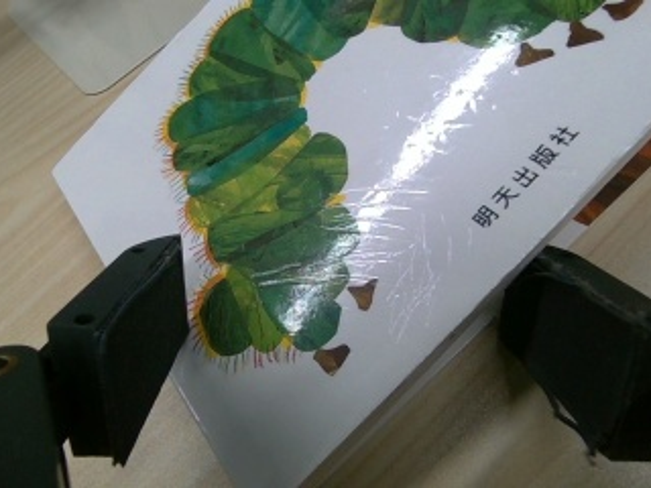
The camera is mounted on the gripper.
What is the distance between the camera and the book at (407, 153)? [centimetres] 8.7
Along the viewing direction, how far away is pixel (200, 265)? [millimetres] 96
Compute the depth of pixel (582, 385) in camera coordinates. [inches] 2.8
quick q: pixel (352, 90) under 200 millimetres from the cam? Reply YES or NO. YES
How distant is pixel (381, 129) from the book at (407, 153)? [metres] 0.009
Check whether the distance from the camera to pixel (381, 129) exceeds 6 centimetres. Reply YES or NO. YES
